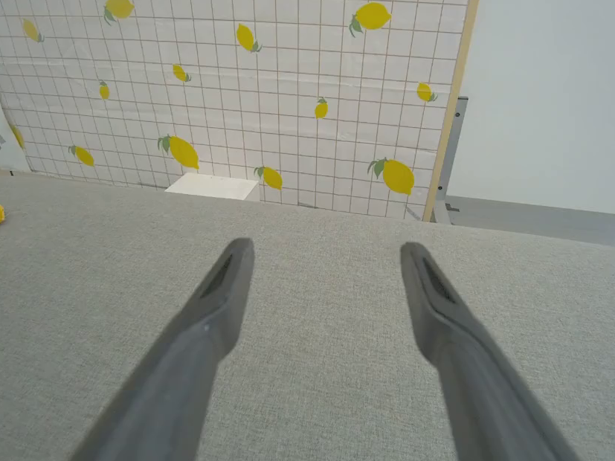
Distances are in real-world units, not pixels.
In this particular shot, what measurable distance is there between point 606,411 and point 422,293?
248 mm

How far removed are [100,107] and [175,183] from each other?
30.1 centimetres

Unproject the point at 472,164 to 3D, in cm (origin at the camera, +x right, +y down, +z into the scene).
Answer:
(47.3, -18.9, 103.6)

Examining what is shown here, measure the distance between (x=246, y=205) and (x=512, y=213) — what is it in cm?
93.9

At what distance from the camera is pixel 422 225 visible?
1.444 feet

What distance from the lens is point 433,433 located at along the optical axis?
222mm

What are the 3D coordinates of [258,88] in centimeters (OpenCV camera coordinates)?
(-11.9, -34.6, 87.5)

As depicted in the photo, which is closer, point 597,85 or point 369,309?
point 369,309

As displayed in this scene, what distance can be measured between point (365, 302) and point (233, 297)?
0.24 metres

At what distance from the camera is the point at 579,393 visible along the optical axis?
0.809 feet

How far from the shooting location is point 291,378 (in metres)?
0.25

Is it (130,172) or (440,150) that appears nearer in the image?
(440,150)

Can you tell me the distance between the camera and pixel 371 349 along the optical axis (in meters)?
0.27

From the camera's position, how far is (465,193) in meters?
1.09

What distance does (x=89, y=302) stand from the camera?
12.10 inches

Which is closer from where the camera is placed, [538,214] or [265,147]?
[265,147]

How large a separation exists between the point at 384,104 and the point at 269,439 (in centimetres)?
76.6

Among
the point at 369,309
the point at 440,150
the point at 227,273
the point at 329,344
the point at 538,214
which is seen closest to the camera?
the point at 227,273

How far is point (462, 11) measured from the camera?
2.297 feet

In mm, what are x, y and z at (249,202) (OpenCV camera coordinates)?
(-75, -36, 470)

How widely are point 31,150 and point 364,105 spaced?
3.429 ft

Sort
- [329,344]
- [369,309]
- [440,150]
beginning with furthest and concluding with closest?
[440,150]
[369,309]
[329,344]

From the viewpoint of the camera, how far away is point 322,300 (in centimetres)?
31.2
